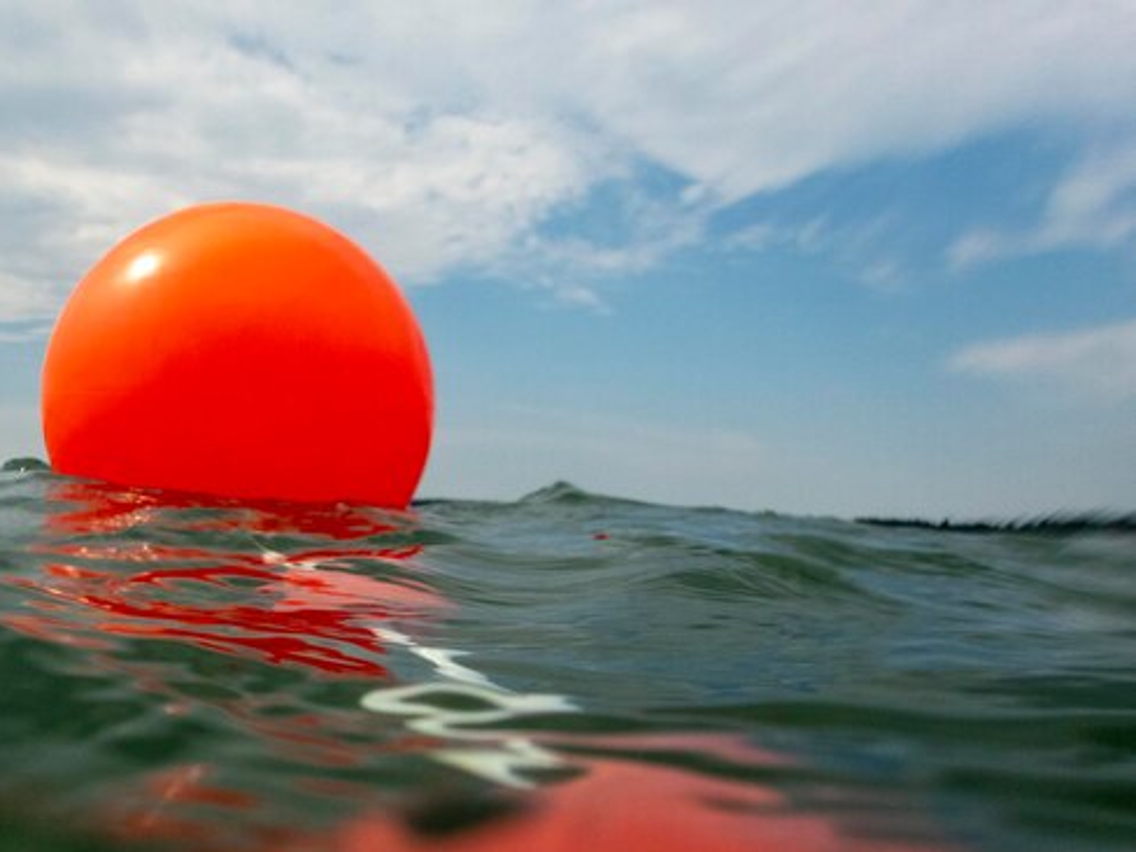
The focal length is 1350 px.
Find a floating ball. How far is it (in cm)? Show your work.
Pixel: (238, 366)
Endpoints: (52, 343), (429, 385)
Size in pixels = √((429 − 52)² + (385 − 343)²) = 379 px
Actual size ≈ 34.0 cm
Distance = focal length × actual size ÷ size in pixels = 1350 × 34.0 ÷ 379 = 121.1 cm
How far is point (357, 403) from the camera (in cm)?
122.1
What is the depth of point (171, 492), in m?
1.219
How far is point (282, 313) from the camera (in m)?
1.193
